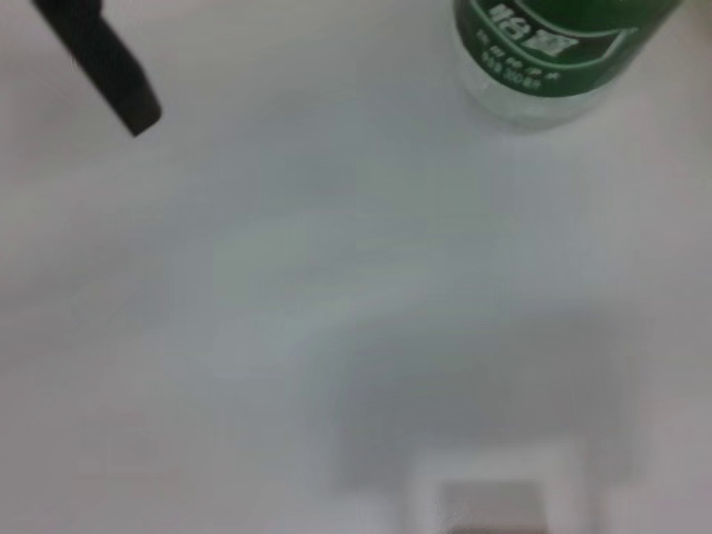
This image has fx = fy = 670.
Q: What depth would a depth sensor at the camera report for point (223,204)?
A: 8.9 inches
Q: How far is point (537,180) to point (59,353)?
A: 6.6 inches
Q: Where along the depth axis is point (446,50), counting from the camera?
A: 9.2 inches
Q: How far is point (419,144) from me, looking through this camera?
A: 9.0 inches
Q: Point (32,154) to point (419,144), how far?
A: 5.2 inches
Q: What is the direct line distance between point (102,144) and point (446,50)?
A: 4.8 inches
